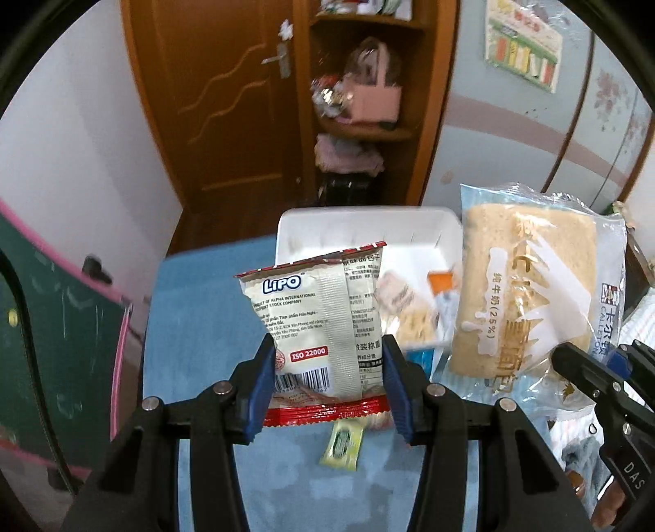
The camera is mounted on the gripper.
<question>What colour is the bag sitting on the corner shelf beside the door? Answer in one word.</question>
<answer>Pink</answer>
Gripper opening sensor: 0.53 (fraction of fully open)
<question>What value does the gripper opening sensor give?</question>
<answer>0.53 of fully open</answer>
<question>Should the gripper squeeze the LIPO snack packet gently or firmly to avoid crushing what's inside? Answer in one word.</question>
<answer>Gently</answer>
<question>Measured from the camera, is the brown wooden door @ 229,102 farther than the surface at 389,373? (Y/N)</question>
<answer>Y</answer>
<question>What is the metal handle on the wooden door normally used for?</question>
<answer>It is used to open and close the door.</answer>
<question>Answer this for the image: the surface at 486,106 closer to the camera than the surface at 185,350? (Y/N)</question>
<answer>N</answer>
